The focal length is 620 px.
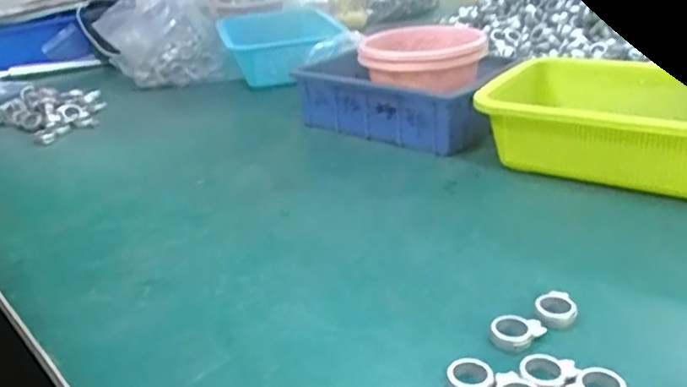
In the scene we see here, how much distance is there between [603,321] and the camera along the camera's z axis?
1.329 feet

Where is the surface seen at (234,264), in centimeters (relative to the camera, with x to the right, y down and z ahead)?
(-8.8, 5.7, 50.1)

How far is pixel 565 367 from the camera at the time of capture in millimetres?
354

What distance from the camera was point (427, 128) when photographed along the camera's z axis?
26.79 inches

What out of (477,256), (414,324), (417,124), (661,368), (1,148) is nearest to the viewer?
(661,368)

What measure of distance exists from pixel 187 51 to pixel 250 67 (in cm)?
19.6

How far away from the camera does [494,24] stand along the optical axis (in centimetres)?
105.3

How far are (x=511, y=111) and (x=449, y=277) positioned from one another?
20.6 centimetres

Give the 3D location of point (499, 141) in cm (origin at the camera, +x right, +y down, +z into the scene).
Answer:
(15.2, -5.1, 60.7)

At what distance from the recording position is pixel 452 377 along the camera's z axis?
0.355m

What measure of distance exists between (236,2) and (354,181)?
0.720 m

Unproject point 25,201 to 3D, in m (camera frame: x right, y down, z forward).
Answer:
(-0.312, 0.008, 0.610)

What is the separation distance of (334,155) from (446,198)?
0.175 metres

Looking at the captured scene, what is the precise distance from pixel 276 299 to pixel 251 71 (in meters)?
0.596

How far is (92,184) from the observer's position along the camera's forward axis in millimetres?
642

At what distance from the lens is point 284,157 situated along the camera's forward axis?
72.7 cm

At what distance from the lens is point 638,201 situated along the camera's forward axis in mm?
558

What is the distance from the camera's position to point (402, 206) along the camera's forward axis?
22.51 inches

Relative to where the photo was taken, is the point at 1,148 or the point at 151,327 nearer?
the point at 151,327

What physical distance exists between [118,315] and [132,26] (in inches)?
25.16

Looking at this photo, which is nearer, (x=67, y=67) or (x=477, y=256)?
(x=477, y=256)

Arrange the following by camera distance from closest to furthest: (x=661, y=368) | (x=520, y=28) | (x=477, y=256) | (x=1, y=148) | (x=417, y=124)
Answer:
(x=661, y=368)
(x=477, y=256)
(x=417, y=124)
(x=1, y=148)
(x=520, y=28)

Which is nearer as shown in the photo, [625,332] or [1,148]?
[625,332]
